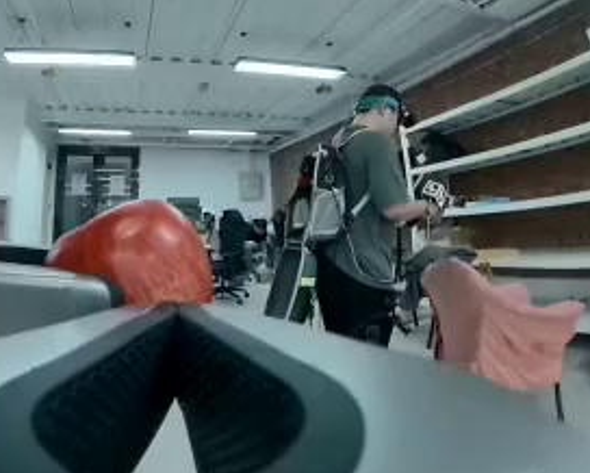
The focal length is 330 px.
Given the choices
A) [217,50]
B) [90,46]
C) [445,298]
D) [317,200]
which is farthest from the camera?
[217,50]

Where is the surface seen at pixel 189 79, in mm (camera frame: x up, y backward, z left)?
(1778, -3335, 1138)

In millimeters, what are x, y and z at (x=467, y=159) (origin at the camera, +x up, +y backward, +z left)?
(529, -2615, -1380)

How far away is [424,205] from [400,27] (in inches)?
93.34

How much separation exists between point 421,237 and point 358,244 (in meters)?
1.93

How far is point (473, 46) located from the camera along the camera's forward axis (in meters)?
2.81

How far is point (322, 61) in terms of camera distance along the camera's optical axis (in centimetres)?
341.0

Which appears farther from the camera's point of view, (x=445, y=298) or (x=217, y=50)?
(x=217, y=50)

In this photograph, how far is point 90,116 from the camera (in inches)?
143.44

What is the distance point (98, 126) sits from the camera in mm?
3731

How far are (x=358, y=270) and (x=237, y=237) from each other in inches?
120.06

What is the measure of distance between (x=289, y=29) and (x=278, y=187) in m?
2.57

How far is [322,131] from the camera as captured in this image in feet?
15.93

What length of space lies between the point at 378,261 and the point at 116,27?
8.683ft

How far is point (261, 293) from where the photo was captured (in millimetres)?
4149

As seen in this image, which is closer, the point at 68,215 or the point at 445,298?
the point at 445,298

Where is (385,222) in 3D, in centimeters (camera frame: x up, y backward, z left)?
(4.5, -129.8, -33.4)

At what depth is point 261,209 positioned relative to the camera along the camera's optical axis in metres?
4.99

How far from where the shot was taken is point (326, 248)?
129.4 centimetres

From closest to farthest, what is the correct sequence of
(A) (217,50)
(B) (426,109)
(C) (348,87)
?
1. (A) (217,50)
2. (B) (426,109)
3. (C) (348,87)

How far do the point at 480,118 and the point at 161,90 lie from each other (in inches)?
136.19

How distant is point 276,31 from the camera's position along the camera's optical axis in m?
2.64

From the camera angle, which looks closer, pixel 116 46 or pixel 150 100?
pixel 116 46
